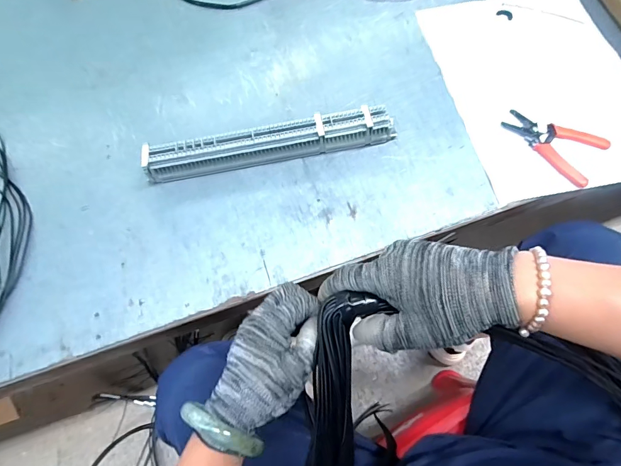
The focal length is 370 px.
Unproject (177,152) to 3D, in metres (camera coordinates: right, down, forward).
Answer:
(-0.198, -0.121, 0.553)

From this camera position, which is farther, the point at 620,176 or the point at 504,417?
the point at 620,176

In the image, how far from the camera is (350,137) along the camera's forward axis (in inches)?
22.55

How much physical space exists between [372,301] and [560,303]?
0.119m

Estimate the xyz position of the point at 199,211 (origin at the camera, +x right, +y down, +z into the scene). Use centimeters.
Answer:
(-16.9, -3.3, 56.5)

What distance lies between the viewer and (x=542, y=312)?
229mm

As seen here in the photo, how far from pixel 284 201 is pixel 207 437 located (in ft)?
1.148

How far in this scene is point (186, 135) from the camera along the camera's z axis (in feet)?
2.087

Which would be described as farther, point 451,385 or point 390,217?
point 451,385

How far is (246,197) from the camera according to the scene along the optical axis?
57.2 centimetres

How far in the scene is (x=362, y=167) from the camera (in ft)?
1.879

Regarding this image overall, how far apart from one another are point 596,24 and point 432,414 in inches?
30.31

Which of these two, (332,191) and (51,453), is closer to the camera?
(332,191)

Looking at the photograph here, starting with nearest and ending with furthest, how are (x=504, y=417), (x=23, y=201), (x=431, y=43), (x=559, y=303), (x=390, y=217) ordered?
(x=559, y=303) → (x=504, y=417) → (x=390, y=217) → (x=23, y=201) → (x=431, y=43)

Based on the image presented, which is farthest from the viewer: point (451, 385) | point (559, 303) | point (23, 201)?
point (451, 385)

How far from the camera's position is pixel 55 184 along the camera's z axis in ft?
2.002

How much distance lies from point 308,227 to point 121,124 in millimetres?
395

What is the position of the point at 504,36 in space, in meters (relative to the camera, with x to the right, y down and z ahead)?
(0.366, -0.371, 0.701)

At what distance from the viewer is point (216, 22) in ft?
2.457

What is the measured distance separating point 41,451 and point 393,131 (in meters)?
1.012

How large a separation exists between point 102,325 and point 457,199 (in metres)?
0.531

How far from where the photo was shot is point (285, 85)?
661 millimetres

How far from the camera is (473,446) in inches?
15.53
